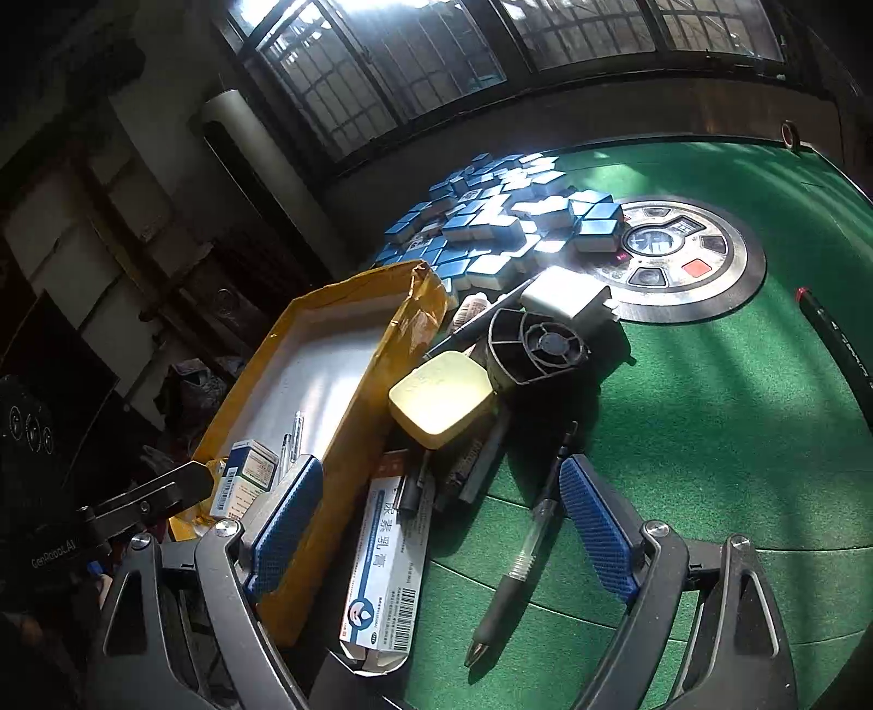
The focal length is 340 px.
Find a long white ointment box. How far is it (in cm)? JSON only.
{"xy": [381, 573], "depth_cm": 15.9}
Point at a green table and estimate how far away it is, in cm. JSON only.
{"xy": [709, 410], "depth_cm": 14.7}
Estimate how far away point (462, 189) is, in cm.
47.1
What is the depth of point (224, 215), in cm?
138.0
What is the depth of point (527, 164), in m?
0.457
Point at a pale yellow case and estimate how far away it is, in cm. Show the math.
Position in the image: (442, 398)
Edge pixels: (419, 366), (466, 431)
Size in the image = sqrt((466 - 419)^2 + (431 - 366)^2) = 80 px
Actual size ≈ 5.2 cm
Depth = focal length * actual size / size in the image = 340 * 5.2 / 80 = 22.1 cm
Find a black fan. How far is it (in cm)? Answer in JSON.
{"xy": [538, 343], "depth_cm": 20.3}
